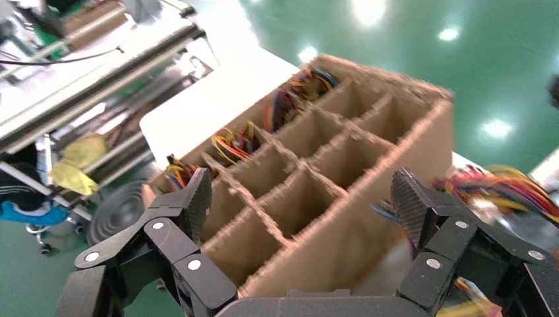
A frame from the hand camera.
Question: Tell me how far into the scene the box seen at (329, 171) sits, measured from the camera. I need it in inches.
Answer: 17.0 inches

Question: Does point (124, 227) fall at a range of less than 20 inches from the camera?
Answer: no

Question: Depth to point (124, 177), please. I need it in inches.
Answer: 67.9 inches

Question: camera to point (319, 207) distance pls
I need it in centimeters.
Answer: 44.7 centimeters

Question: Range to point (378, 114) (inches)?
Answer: 17.5 inches

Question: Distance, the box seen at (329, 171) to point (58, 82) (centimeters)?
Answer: 150.7 centimeters

